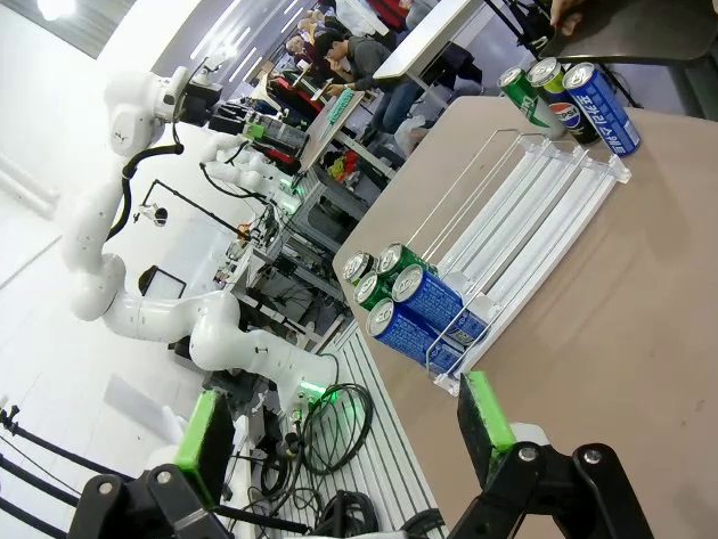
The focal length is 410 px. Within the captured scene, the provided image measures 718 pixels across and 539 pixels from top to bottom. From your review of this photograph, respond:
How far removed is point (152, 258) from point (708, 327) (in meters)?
3.872

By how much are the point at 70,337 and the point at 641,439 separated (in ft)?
11.787

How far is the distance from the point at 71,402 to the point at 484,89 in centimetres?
397.9

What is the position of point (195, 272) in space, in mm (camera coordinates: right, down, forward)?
(-1070, 18, 2573)

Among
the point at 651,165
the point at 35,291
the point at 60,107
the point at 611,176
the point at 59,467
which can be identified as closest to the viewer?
the point at 651,165

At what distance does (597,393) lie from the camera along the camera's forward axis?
353mm

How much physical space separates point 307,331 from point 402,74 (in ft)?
6.523

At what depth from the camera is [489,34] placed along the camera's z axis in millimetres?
3601

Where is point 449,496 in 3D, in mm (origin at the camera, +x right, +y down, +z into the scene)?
(108, 269, 434)

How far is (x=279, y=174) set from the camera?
10.117 ft

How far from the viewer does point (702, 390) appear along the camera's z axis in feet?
0.852

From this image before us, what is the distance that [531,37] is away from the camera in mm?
1347

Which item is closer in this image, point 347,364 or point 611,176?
point 611,176

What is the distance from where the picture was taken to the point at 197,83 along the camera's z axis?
0.698 meters

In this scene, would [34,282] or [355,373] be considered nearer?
[355,373]

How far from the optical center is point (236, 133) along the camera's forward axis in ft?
2.442

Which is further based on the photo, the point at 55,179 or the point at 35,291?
the point at 55,179

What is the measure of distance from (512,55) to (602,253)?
324.1 centimetres

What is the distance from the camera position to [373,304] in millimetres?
556

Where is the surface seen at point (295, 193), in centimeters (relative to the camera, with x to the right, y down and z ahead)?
(-43.9, -53.1, 282.6)

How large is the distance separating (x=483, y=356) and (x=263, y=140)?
56.6 cm

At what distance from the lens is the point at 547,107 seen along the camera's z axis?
57.6 centimetres

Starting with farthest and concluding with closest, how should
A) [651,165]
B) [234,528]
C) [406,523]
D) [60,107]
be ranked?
[60,107]
[234,528]
[406,523]
[651,165]
